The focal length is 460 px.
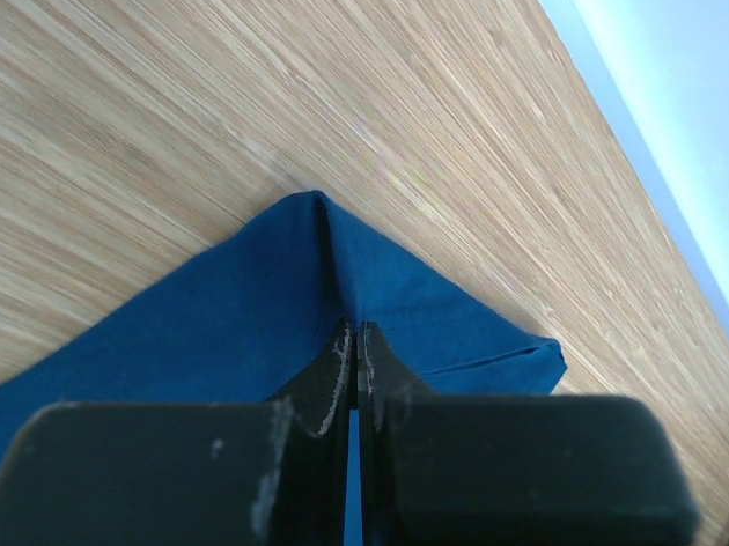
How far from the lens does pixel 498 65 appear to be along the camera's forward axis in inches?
7.66

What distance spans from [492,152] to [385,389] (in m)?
0.146

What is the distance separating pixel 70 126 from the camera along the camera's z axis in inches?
4.70

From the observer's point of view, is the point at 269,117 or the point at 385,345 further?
the point at 269,117

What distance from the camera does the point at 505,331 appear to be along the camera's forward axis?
225mm

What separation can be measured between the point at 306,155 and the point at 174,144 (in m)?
0.042

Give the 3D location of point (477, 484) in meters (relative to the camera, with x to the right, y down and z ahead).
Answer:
(0.008, 0.014, 0.031)

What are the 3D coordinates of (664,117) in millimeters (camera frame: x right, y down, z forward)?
(179, -93, 267)

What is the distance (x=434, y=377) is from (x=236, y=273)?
0.105 m

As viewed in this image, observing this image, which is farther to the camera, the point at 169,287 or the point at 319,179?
the point at 319,179

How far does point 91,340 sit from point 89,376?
0.037ft

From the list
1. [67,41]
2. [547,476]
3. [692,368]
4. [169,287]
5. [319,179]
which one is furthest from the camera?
[692,368]

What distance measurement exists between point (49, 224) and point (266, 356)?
3.09 inches

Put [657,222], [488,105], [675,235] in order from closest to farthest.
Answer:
1. [488,105]
2. [657,222]
3. [675,235]

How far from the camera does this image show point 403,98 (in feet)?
0.565

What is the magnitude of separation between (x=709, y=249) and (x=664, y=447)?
40.6 centimetres

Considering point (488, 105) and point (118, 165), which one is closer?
point (118, 165)

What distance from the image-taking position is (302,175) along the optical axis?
0.156m

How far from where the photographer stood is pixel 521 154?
0.693 feet

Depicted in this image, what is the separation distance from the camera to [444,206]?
0.192 meters

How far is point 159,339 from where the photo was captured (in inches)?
5.55

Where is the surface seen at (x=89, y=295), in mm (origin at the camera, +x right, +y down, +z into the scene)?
(-78, 6, 128)

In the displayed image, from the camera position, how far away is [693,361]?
35.3cm
